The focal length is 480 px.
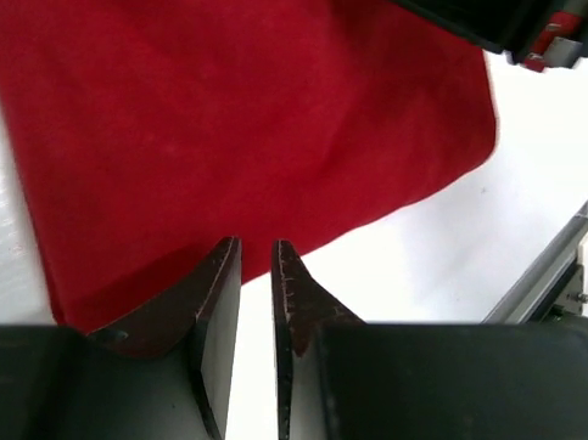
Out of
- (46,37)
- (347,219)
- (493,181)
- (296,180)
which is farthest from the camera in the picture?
(493,181)

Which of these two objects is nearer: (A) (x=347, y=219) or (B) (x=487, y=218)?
(A) (x=347, y=219)

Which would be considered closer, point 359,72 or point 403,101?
point 359,72

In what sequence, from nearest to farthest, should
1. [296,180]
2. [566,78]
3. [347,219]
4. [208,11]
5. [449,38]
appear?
[208,11], [296,180], [347,219], [449,38], [566,78]

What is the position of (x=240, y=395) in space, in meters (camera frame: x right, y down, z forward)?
(-0.023, 0.075, 0.208)

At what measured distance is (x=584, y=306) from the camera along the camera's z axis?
0.566 meters

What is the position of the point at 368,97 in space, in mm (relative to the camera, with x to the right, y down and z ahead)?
(35, -58, 227)

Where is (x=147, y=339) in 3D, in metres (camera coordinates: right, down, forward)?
(-0.022, 0.018, 0.072)

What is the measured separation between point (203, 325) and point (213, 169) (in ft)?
0.327

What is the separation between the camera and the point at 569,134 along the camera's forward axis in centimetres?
45.5

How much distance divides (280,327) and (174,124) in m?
0.100

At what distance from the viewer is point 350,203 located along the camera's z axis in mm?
228

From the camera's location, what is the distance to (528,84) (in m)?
0.371

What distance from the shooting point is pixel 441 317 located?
1.080 feet

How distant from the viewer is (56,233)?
13.9cm

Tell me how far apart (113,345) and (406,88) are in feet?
0.700

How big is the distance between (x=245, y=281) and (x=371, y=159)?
87 mm

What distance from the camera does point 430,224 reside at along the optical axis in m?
0.299

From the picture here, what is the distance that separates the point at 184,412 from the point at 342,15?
18.4cm

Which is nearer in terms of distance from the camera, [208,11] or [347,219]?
[208,11]

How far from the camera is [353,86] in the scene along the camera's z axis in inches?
8.58

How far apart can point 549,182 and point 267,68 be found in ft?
1.155

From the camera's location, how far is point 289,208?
202 millimetres
